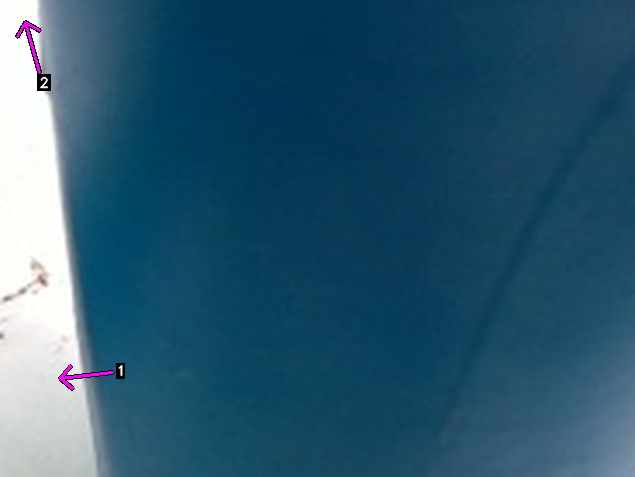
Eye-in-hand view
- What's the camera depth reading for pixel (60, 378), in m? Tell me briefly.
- About 0.176 m.
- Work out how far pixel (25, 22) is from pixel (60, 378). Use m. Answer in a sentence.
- I'd say 0.160 m.
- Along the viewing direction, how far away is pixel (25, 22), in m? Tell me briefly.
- Somewhere near 0.274 m.
